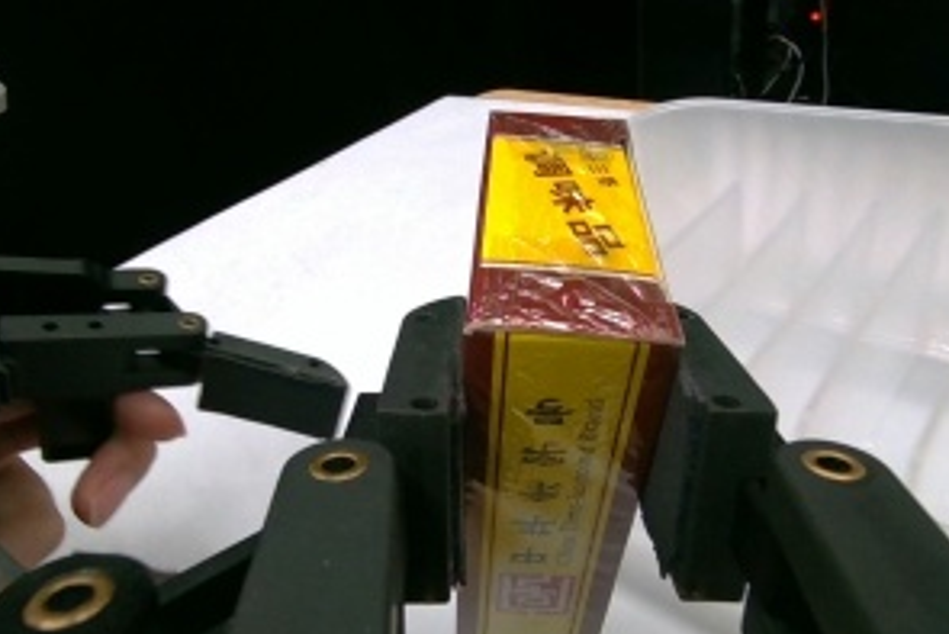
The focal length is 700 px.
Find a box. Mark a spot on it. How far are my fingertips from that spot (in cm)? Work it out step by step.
Where the fingertips would meet: at (539, 381), depth ≈ 11.2 cm
Box: at (574, 339), depth ≈ 8.1 cm
Ahead = object depth - fingertip depth = 8.1 - 11.2 = -3.1 cm
Right of the fingertips ≈ 0.2 cm
Down from the fingertips ≈ -0.7 cm
Straight-line distance = √(ahead² + right² + down²) = √((-3.1)² + 0.2² + (-0.7)²) = 3.2 cm
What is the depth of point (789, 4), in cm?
177.7
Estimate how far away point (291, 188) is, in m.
0.55
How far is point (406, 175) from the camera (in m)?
0.53
